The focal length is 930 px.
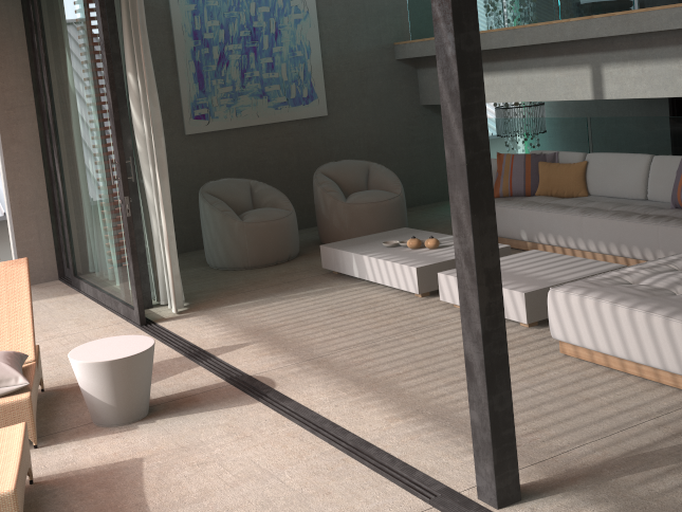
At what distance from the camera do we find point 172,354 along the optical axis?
20.7 feet

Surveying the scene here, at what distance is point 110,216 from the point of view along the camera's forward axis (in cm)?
731

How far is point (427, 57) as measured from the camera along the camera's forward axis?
426 inches

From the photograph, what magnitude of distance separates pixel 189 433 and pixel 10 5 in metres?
5.46

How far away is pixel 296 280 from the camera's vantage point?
803 cm

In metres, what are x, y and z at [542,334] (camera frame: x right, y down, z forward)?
(1.24, 0.48, 5.91)

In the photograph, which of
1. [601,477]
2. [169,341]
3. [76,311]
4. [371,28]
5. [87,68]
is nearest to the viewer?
[601,477]

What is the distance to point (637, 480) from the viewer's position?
393 centimetres

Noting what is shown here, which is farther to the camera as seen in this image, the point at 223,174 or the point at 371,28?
the point at 371,28

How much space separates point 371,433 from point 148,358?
1.31 m

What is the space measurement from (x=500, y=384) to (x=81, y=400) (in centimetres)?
287

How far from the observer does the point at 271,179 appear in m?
10.2

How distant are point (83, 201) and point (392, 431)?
14.2ft

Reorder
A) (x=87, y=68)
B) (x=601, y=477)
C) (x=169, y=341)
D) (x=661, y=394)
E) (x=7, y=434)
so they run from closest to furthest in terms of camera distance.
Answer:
(x=601, y=477) < (x=7, y=434) < (x=661, y=394) < (x=169, y=341) < (x=87, y=68)

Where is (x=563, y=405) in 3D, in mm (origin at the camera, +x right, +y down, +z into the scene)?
(1090, 729, 4768)

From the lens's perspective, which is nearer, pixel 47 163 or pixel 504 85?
pixel 47 163

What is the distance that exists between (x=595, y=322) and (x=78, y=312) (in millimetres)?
4404

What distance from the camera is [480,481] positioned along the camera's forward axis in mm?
3857

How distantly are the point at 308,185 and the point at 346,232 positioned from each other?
150cm

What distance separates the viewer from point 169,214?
23.7ft

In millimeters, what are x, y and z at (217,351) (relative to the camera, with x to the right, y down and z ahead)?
(-818, 627, 6220)

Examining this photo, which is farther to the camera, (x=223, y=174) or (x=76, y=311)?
(x=223, y=174)

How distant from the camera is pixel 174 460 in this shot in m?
4.59
